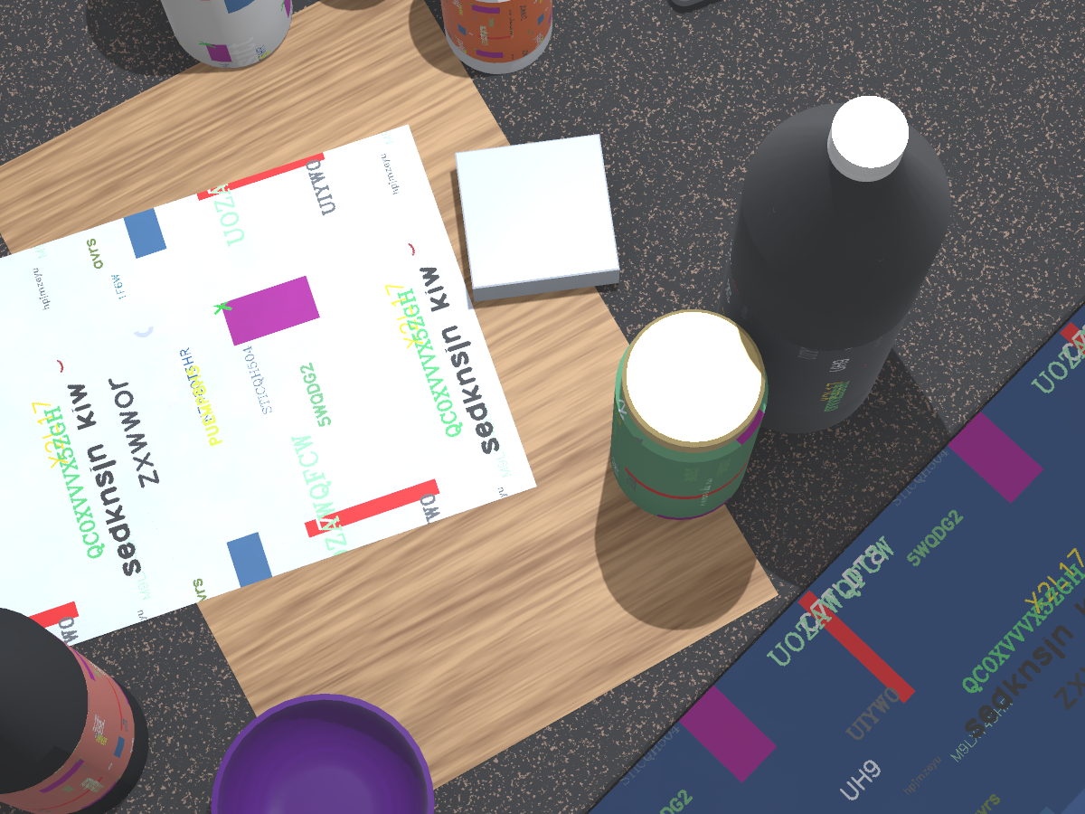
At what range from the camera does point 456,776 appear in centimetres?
114.9

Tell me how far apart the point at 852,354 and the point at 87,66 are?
46.1 cm

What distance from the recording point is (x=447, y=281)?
3.982 feet

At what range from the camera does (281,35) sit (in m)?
1.239

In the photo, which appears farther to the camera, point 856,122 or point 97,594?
point 97,594

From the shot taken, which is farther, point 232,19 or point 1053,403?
point 1053,403

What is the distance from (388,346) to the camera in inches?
47.44

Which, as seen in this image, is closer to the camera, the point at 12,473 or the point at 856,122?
the point at 856,122

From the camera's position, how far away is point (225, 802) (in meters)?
1.123

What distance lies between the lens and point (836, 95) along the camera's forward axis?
1.239 m

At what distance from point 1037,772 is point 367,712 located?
3.180 ft

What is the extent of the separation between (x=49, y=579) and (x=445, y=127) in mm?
315

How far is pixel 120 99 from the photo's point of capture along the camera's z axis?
1.243 meters

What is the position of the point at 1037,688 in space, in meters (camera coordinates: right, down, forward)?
(0.420, 0.239, 1.961)

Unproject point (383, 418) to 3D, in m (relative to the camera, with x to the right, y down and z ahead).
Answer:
(-0.082, 0.006, 1.195)

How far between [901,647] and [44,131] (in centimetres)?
99.5

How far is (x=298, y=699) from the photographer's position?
1126 mm
